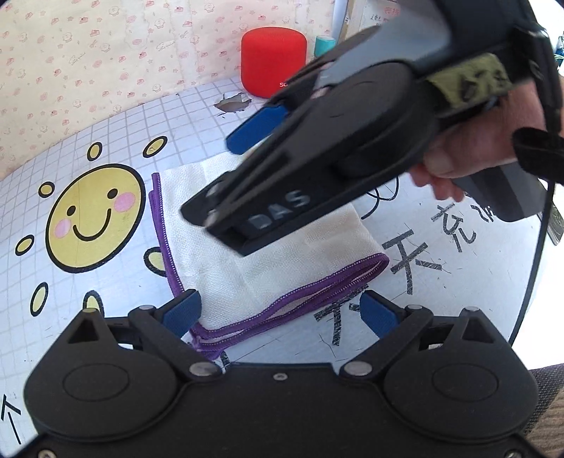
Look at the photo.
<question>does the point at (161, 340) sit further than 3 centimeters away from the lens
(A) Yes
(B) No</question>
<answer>A</answer>
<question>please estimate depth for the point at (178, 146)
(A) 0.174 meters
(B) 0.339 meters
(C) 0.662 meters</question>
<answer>B</answer>
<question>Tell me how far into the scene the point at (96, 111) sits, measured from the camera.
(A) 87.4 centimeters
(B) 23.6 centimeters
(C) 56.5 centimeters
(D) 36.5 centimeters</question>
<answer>D</answer>
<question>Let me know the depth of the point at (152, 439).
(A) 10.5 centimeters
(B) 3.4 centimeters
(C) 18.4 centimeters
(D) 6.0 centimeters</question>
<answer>B</answer>
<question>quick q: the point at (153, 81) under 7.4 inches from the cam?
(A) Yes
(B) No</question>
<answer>B</answer>
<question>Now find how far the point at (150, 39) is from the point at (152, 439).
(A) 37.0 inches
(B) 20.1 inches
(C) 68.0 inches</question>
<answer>B</answer>
